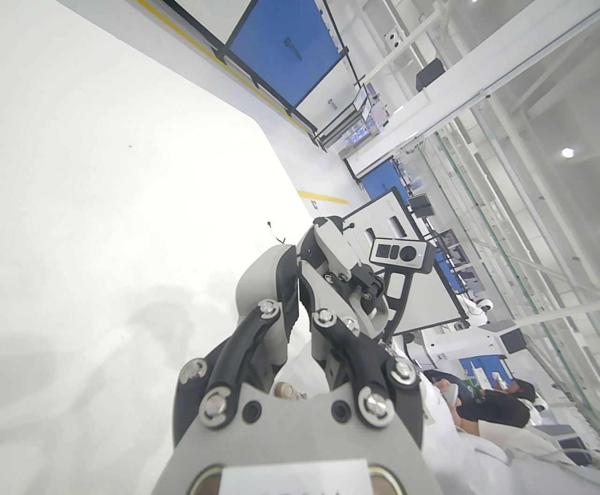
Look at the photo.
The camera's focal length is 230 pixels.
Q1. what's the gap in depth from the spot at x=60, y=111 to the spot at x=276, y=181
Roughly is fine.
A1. It's 327 millimeters farther away.

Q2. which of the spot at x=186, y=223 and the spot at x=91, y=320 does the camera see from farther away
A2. Probably the spot at x=186, y=223.

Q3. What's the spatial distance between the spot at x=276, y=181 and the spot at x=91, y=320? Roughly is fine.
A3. Just about 468 millimeters.

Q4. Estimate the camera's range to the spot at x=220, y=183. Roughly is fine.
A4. It's roughly 372 millimeters from the lens.

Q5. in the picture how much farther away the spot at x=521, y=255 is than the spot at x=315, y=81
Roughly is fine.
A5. 1108 millimeters.

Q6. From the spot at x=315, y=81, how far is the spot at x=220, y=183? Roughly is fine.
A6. Around 3121 millimeters, point to point.

